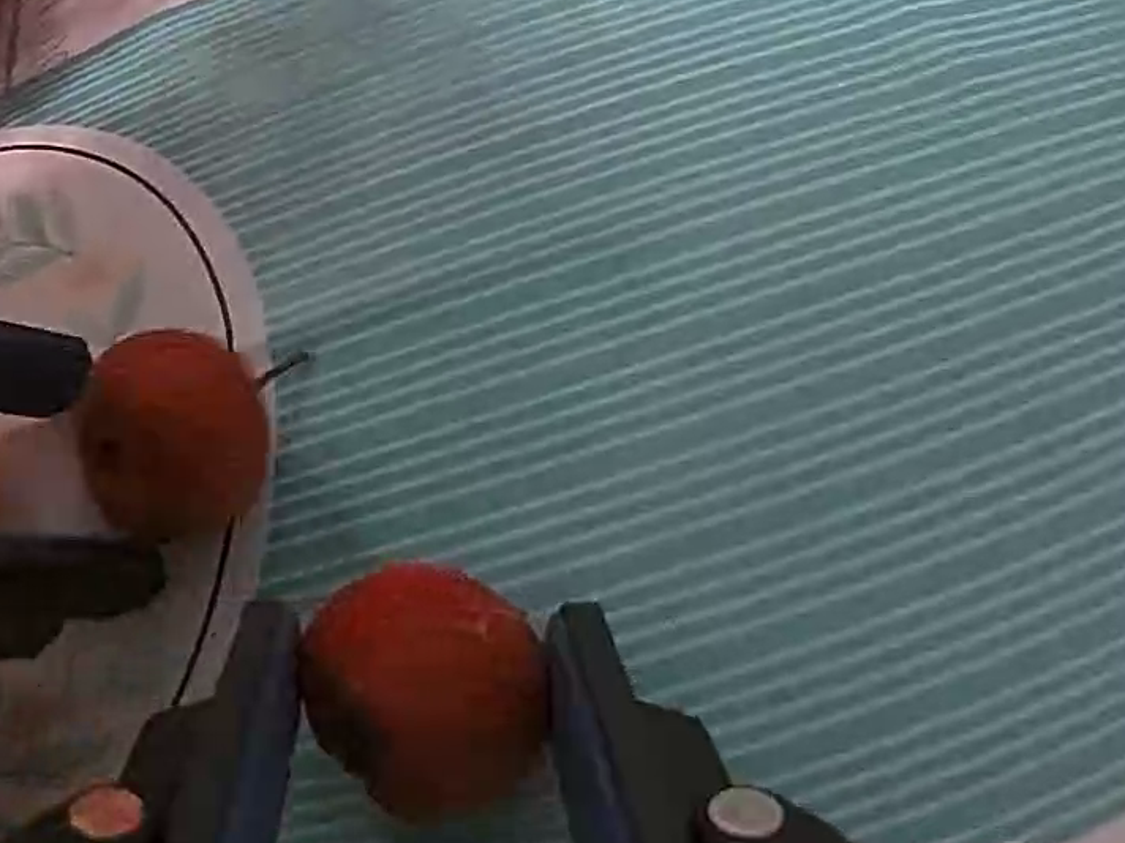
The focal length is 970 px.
To keep a napkin apart from the teal cloth located at (1027, 256), which side of the photo, left or right, should it be placed on? Answer in JSON.
Answer:
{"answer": "left"}
Would the teal cloth located at (1027, 256) be cut away before the middle if you cropped the photo bit by bit from its right side? Answer in JSON.
Answer:
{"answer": "yes"}
